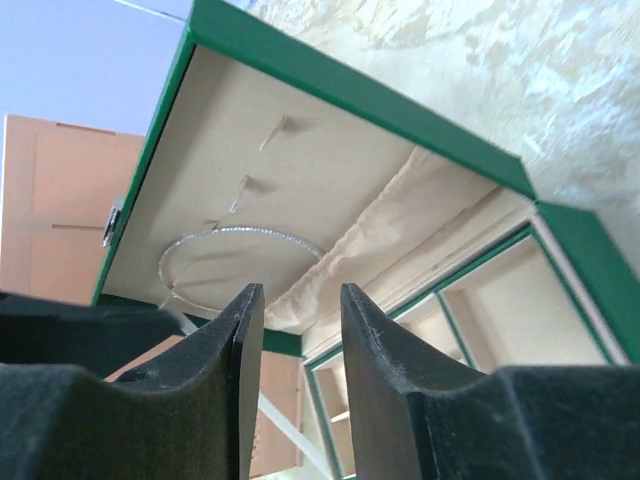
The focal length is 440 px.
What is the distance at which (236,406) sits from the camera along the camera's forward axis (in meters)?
0.10

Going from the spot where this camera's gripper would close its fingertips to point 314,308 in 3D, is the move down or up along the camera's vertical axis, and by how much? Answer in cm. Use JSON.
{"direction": "down", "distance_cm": 3.1}

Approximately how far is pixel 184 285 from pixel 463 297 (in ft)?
0.60

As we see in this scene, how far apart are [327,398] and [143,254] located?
17.8 centimetres

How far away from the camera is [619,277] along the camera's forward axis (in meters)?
0.21

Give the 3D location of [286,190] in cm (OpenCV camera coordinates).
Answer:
(-1.7, -2.5, 21.8)

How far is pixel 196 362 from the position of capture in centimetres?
8.0

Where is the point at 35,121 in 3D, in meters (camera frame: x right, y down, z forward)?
(-0.219, -0.091, 0.326)

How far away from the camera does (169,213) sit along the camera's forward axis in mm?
228

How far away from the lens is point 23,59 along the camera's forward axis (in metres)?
0.58

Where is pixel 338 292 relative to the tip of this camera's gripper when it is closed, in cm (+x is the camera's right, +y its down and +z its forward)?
(1.9, 1.8, 14.9)

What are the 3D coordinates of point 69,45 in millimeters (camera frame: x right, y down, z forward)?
(-364, -282, 618)

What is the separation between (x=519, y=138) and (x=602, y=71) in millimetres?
55

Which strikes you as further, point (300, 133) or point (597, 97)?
point (597, 97)

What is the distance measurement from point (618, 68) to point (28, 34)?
693 millimetres

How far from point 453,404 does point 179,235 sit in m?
0.22

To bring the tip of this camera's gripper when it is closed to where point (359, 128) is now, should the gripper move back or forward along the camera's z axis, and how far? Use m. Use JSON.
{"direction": "forward", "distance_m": 0.038}

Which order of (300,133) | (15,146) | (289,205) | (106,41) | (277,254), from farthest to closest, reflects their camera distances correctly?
(106,41), (15,146), (277,254), (289,205), (300,133)

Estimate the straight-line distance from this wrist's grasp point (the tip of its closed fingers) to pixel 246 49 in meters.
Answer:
0.09

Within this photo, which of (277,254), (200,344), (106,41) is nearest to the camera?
(200,344)

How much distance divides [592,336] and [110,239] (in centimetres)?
22.9

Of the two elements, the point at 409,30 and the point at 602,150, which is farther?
the point at 409,30

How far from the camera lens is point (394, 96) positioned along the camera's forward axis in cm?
18.8

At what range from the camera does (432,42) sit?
1.125 ft

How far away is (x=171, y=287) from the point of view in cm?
29.6

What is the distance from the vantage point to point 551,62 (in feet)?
0.88
